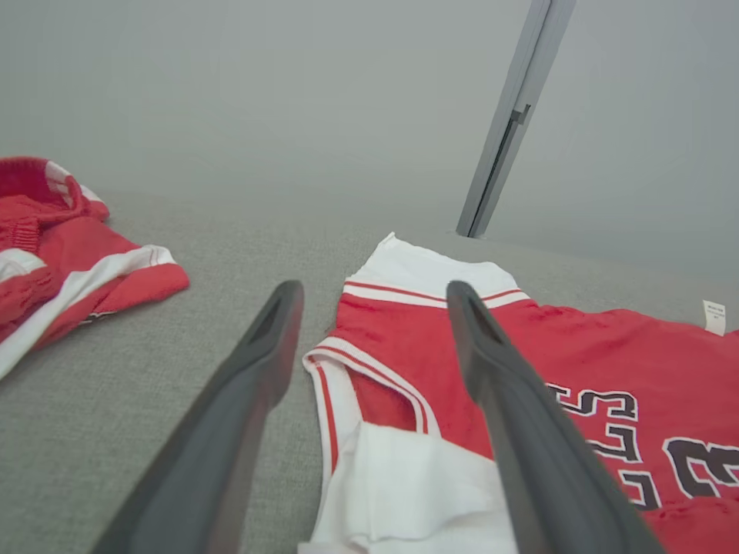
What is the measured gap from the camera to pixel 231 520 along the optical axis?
0.205 feet

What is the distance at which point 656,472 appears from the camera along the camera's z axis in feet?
0.70

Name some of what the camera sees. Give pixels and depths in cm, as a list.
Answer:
- garment (588, 355): 28.4 cm

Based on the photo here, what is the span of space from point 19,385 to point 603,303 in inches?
17.90

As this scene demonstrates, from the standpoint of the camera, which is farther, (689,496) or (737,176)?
(737,176)

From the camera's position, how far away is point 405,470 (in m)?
0.17

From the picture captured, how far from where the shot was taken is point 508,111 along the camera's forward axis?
2.116 ft

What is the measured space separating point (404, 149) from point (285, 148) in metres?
0.22

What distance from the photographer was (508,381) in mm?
73

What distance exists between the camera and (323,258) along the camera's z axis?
35.5cm

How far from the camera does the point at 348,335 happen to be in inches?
9.89

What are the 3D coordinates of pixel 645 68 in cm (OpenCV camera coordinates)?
(47.1, -35.7, 59.5)

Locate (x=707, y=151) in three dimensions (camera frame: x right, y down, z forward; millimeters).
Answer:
(650, -240, 666)

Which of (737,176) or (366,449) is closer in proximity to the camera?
(366,449)

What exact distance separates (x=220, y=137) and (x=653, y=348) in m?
0.70

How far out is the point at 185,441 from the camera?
63 mm

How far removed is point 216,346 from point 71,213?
0.16 meters

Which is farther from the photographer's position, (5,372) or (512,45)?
(512,45)
